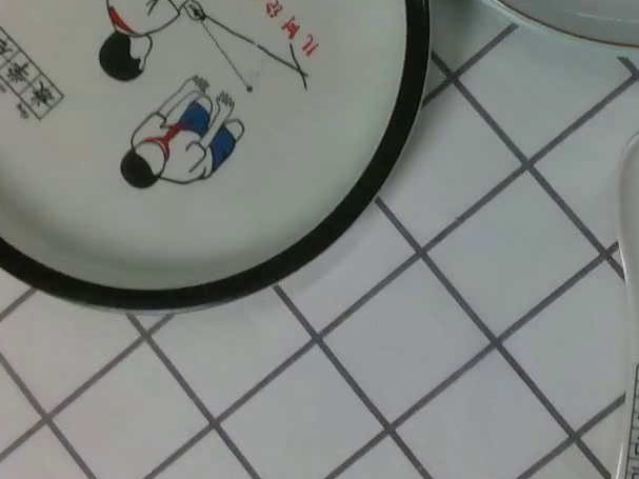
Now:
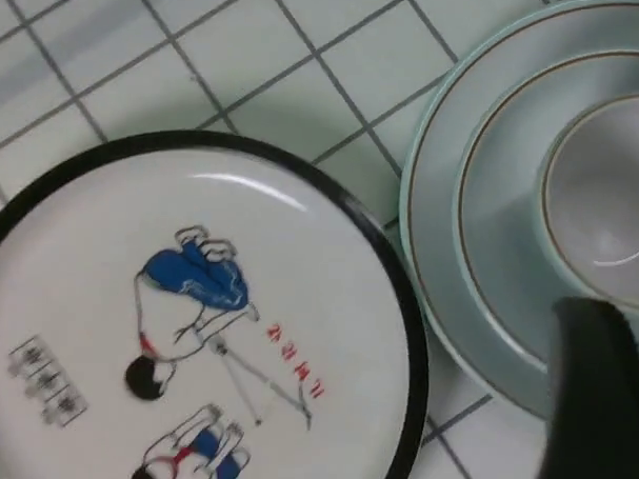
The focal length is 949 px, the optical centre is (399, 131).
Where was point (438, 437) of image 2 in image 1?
[454, 83]
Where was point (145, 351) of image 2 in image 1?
[118, 27]
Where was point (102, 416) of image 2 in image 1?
[81, 102]
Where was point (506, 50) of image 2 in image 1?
out of view
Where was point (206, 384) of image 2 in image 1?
[188, 55]
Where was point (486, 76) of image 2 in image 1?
out of view
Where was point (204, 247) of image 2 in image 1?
out of view
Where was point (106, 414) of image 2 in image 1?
[85, 99]
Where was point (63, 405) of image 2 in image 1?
[38, 96]
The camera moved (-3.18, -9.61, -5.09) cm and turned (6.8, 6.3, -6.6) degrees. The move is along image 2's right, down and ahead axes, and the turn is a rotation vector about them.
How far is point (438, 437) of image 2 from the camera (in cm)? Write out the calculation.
Match in image 1: (454, 83)
Lens distortion: small
Corrected for the turn = (454, 83) rotated by (-6.8, -6.3, 6.6) degrees = (348, 196)
Disparity in y = 196 - 437 = -241 px
Pixels from centre = 196 - 131 = 65 px
Depth = (focal length * move down - pixels from centre * move ahead) / disparity = (949 * (-9.61) - 65 * (-5.09)) / (-241) = (-9119.89 - (-330.85)) / (-241) = -8789.04 / (-241) = 36.5 cm
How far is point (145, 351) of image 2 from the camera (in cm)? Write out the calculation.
Match in image 1: (118, 27)
Lens distortion: small
Corrected for the turn = (118, 27) rotated by (-6.8, -6.3, 6.6) degrees = (11, 99)
Disparity in y = 99 - 351 = -252 px
Pixels from centre = 99 - 131 = -32 px
Depth = (focal length * move down - pixels from centre * move ahead) / disparity = (949 * (-9.61) - (-32) * (-5.09)) / (-252) = (-9119.89 - 162.88) / (-252) = -9282.77 / (-252) = 36.8 cm
